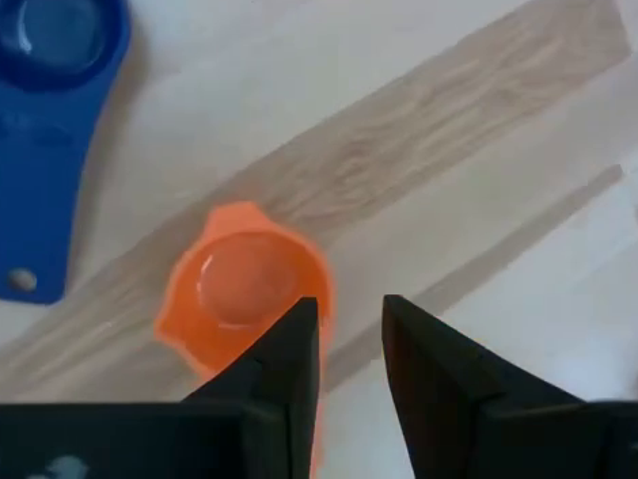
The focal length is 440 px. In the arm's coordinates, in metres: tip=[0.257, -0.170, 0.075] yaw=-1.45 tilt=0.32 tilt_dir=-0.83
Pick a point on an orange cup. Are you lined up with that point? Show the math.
Orange cup: at (240, 292)
Where the gripper would land: (295, 264)
Gap right in the picture: about -0.020 m
Gap up in the picture: about -0.015 m
Picture right, in the arm's axes = (cos(yaw), sin(yaw)) = (cos(-1.45), sin(-1.45)) = (0.121, -0.993)
Picture up, in the arm's axes = (-sin(yaw), cos(yaw)) = (0.993, 0.121)
Move = gap right * picture right + gap up * picture up = -0.020 * (0.121, -0.993) + (-0.015) * (0.993, 0.121) = (-0.017, 0.018) m
New position = tip + move = (0.257, -0.170) + (-0.017, 0.018) = (0.240, -0.152) m
Distance to move = sqrt((-0.017)^2 + 0.018^2) = 0.025 m
Lined up (within 0.02 m)? 0.025 >= 0.02, so no
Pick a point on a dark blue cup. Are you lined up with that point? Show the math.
Dark blue cup: at (31, 113)
Where the gripper would land: (295, 264)
Gap right in the picture: about -0.087 m
Gap up in the picture: about 0.054 m
Picture right, in the arm's axes = (cos(yaw), sin(yaw)) = (cos(-1.45), sin(-1.45)) = (0.121, -0.993)
Picture up, in the arm's axes = (-sin(yaw), cos(yaw)) = (0.993, 0.121)
Move = gap right * picture right + gap up * picture up = -0.087 * (0.121, -0.993) + 0.054 * (0.993, 0.121) = (0.043, 0.093) m
New position = tip + move = (0.257, -0.170) + (0.043, 0.093) = (0.300, -0.077) m
Distance to move = sqrt(0.043^2 + 0.093^2) = 0.102 m
Lined up (within 0.02 m)? 0.102 >= 0.02, so no
